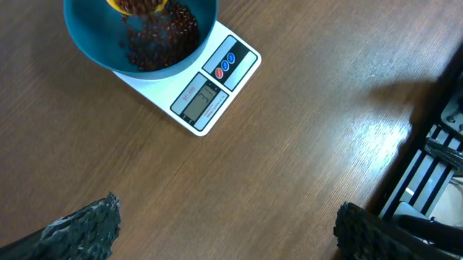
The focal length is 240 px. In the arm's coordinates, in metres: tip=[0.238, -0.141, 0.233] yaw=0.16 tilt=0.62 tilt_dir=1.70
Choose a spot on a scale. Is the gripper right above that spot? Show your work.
Scale: at (193, 94)
Where the gripper would land: (227, 182)
Error right in the picture ≈ -0.048 m
Error up in the picture ≈ 0.120 m
Picture right, in the arm's axes = (cos(yaw), sin(yaw)) = (cos(0.16), sin(0.16)) = (0.987, 0.159)
Picture up, in the arm's axes = (-sin(yaw), cos(yaw)) = (-0.159, 0.987)
Move = error right × picture right + error up × picture up = -0.048 × (0.987, 0.159) + 0.120 × (-0.159, 0.987) = (-0.066, 0.111) m
New position = tip + move = (0.238, -0.141) + (-0.066, 0.111) = (0.172, -0.030) m
Length of the move = √((-0.066)² + 0.111²) = 0.129 m
Lined up (within 0.02 m)? 0.129 ≥ 0.02, so no
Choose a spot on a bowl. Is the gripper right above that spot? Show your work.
Bowl: at (97, 29)
Where the gripper would land: (227, 182)
Error right in the picture ≈ -0.166 m
Error up in the picture ≈ 0.189 m
Picture right, in the arm's axes = (cos(yaw), sin(yaw)) = (cos(0.16), sin(0.16)) = (0.987, 0.159)
Picture up, in the arm's axes = (-sin(yaw), cos(yaw)) = (-0.159, 0.987)
Move = error right × picture right + error up × picture up = -0.166 × (0.987, 0.159) + 0.189 × (-0.159, 0.987) = (-0.194, 0.160) m
New position = tip + move = (0.238, -0.141) + (-0.194, 0.160) = (0.044, 0.019) m
Length of the move = √((-0.194)² + 0.160²) = 0.251 m
Lined up (within 0.02 m)? 0.251 ≥ 0.02, so no
